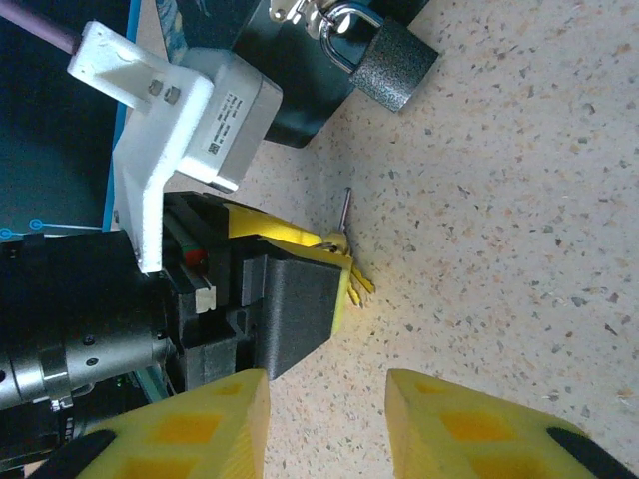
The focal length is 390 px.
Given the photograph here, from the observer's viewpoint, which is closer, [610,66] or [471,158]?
[610,66]

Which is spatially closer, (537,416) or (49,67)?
(537,416)

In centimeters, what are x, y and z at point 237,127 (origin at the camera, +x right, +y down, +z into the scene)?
(-2.9, -4.1, 13.7)

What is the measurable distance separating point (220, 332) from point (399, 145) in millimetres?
121

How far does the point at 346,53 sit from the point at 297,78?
0.027 meters

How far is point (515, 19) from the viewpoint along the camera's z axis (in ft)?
0.494

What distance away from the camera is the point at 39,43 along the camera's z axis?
0.571 m

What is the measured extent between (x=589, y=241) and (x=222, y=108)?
130mm

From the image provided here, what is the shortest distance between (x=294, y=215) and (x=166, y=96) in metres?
0.136

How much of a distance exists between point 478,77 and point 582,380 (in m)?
0.121

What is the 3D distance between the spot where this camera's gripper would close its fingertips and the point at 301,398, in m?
0.158

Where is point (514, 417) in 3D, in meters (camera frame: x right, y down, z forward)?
(0.033, 0.030, 0.066)

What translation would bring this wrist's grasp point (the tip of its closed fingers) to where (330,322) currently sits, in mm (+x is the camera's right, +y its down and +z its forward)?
(3, 1, 82)

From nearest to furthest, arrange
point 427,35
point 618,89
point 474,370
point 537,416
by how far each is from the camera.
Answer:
1. point 537,416
2. point 618,89
3. point 474,370
4. point 427,35

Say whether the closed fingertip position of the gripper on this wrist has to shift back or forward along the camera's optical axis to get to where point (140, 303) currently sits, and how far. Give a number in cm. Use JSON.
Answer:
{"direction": "forward", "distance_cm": 4.5}

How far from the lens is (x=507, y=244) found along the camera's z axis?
0.149 m

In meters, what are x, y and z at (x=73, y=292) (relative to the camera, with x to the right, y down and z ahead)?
(-0.082, 0.016, 0.129)

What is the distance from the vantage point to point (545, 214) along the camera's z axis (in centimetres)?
14.0

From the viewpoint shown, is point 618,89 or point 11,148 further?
point 11,148

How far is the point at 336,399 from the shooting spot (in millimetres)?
215

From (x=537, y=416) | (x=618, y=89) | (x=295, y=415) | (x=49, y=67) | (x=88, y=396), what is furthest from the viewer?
(x=49, y=67)

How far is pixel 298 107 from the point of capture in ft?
0.701

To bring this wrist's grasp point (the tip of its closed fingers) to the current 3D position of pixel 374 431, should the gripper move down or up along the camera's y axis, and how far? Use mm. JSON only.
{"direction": "down", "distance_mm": 59}

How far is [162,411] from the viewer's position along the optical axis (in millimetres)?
70

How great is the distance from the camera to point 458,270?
0.164m

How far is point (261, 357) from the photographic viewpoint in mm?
157
